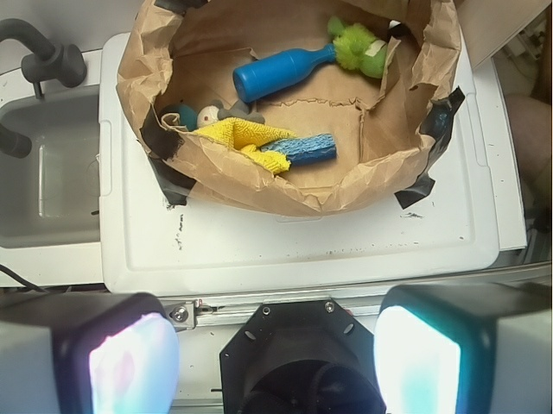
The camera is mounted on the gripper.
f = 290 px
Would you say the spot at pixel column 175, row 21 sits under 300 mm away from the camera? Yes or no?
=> Yes.
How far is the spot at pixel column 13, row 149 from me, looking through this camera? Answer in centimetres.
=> Roughly 24.2 cm.
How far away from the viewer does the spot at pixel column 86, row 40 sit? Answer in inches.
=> I'd say 12.1 in.
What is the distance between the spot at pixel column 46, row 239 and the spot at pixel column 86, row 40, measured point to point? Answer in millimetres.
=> Straight line: 233 mm.
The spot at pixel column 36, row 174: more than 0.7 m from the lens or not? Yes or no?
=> No.
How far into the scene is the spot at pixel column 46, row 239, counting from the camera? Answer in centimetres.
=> About 30.6 cm from the camera.
